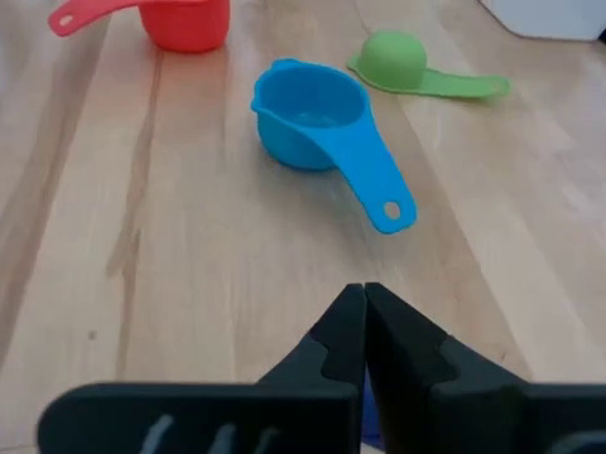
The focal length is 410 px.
The image puts the point at <471, 187> at a depth of 270 mm.
A string stretched from the point at <0, 128> to the point at <145, 170> would measure 95 mm.
The camera depth at the point at <211, 347> is 182 mm.
Comparing the point at <240, 38> with the point at <356, 145>, the nearer to the camera is the point at <356, 145>.
Between the point at <570, 52> and the point at <0, 128>, the one closer to the camera is the point at <0, 128>.
The image puts the point at <145, 170> at a depth of 245 mm.
The Euclidean distance from the point at <211, 347> to the point at <471, 187> measures 194 mm.
